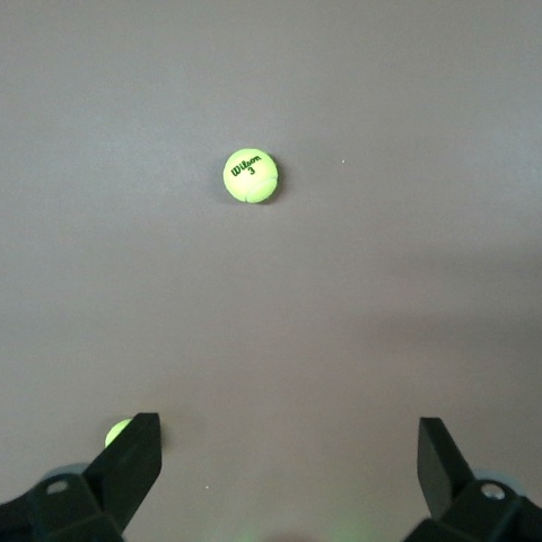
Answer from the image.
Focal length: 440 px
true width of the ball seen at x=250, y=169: 6.6 cm
